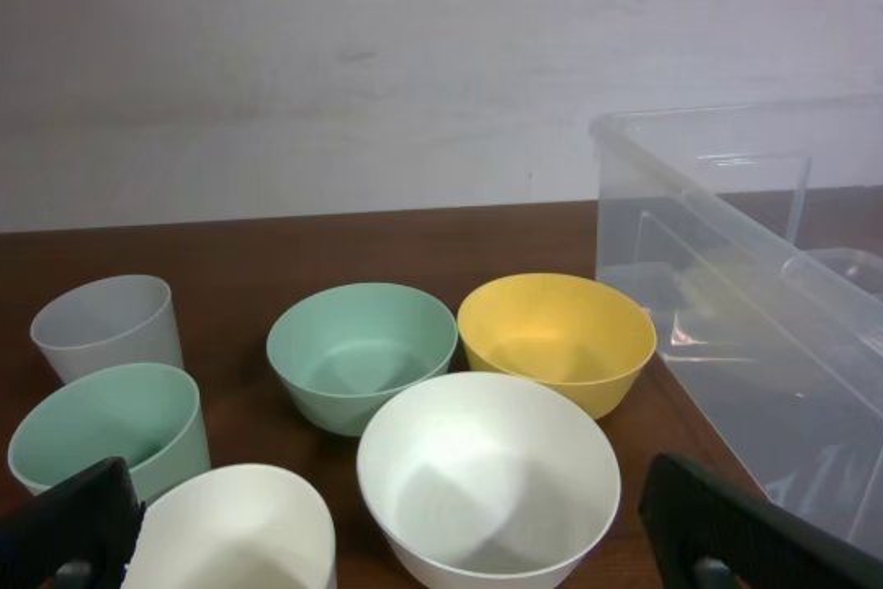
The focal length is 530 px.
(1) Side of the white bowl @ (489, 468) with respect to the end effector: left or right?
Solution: right
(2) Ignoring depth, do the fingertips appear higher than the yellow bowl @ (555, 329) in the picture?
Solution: no
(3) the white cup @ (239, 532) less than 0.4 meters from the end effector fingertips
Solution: yes
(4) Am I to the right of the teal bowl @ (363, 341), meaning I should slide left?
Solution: yes
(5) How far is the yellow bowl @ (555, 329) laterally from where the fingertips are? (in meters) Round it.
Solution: 0.12 to the right
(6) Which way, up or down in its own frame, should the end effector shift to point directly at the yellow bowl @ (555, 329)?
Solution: down
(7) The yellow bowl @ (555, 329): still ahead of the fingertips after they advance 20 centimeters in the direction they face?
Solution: yes
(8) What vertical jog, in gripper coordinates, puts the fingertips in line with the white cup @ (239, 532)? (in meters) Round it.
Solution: 0.13 down
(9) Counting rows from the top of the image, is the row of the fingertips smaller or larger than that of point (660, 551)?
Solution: smaller
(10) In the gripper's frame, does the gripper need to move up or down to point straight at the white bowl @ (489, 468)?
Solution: down
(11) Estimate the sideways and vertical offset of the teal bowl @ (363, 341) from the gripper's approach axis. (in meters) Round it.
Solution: 0.02 to the left, 0.13 down
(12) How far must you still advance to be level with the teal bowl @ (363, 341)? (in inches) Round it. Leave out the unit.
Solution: 11
